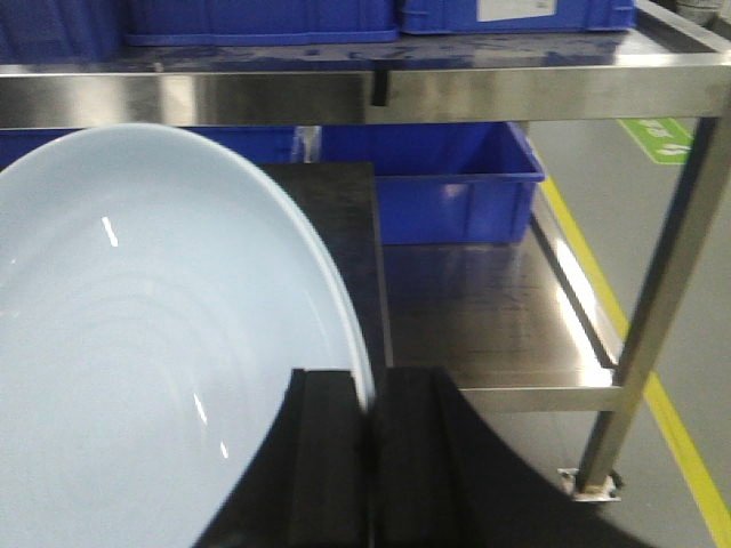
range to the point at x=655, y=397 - 137.0 cm.
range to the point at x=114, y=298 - 17.3 cm.
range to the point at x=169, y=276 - 17.1 cm.
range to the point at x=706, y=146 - 64.5 cm.
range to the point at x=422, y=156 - 135.9 cm.
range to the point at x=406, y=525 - 7.5 cm.
